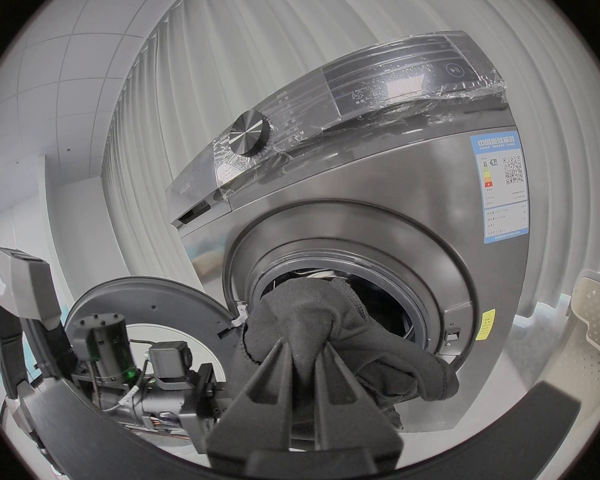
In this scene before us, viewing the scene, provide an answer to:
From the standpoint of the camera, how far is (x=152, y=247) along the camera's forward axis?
136.1 centimetres

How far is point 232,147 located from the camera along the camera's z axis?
7.95 inches

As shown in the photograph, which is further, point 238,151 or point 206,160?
point 206,160

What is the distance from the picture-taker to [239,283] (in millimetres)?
325

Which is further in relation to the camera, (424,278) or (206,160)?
(206,160)

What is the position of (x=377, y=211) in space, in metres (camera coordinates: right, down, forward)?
(0.083, -0.031, 0.176)

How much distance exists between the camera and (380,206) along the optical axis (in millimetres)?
171

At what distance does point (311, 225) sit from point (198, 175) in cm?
21.7

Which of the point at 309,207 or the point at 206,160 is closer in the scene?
the point at 309,207

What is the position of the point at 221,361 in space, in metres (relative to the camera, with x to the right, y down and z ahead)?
(-0.169, 0.258, 0.300)

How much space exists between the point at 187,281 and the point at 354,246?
144.4 centimetres

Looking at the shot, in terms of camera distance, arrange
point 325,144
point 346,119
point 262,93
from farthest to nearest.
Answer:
point 262,93
point 325,144
point 346,119

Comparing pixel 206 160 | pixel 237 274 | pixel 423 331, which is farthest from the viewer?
pixel 237 274

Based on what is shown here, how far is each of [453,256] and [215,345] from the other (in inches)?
16.68

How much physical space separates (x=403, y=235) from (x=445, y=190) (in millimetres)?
65

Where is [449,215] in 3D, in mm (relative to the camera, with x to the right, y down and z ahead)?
(151, -26, 141)

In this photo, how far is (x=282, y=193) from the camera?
0.21 m

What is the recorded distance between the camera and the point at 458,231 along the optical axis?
0.14 m

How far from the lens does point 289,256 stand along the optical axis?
246 millimetres

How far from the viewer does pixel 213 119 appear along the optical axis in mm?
692

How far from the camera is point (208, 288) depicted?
37.8cm

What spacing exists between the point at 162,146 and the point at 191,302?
1.19 m

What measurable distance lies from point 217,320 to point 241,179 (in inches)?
10.69
